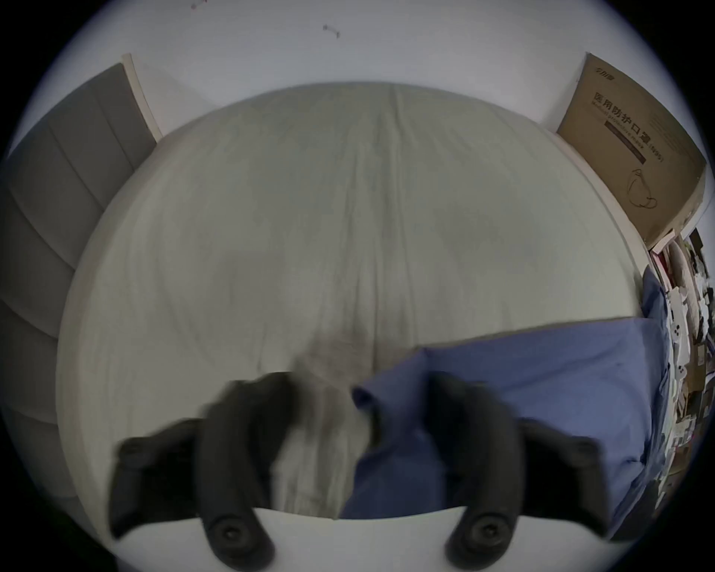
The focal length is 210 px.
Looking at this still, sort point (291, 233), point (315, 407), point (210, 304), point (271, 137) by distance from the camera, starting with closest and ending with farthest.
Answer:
point (315, 407) < point (210, 304) < point (291, 233) < point (271, 137)

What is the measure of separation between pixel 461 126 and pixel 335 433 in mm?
413

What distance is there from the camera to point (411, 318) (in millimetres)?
118

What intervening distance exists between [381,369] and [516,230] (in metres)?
0.167

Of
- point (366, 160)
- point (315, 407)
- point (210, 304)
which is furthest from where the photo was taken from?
point (366, 160)

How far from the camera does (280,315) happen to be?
0.388 feet

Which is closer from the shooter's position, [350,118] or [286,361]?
[286,361]

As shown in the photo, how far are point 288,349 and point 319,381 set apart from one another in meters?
0.025

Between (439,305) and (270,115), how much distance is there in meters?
0.398

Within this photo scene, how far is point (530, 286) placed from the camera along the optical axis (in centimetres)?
12.7

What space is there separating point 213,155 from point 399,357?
1.090ft

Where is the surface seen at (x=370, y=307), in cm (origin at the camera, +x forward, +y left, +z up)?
(12.1, -0.7, -1.2)

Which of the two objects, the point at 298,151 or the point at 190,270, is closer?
the point at 190,270

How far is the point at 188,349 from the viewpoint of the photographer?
0.106 meters

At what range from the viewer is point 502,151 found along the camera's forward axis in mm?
224

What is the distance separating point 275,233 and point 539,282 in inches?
8.25

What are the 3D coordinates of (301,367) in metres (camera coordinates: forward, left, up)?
(0.106, 0.030, -0.043)

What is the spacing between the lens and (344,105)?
273 millimetres

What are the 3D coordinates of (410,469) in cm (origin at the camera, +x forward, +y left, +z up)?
(9.6, -3.2, -11.3)

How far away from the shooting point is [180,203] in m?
0.170

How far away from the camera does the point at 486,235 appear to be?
0.480 ft

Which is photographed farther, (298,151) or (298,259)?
(298,151)

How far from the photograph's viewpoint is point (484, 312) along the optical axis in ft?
0.392
